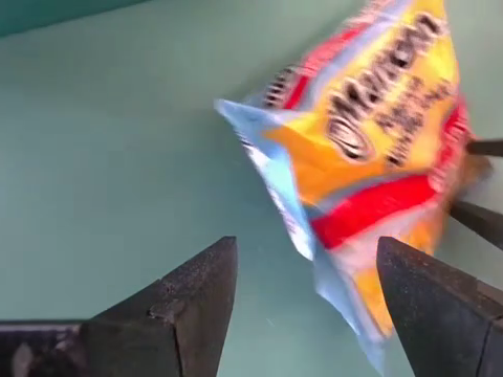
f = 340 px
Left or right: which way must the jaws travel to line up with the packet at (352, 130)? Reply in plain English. Relative to the gripper, the packet at (352, 130) is on the right.
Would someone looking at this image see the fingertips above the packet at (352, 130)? No.
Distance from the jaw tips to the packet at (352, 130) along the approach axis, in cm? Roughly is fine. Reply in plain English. Measured along the approach axis, the fingertips are short of the packet at (352, 130) by 4 cm.
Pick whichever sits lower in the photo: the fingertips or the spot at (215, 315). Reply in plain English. The spot at (215, 315) is lower in the photo.
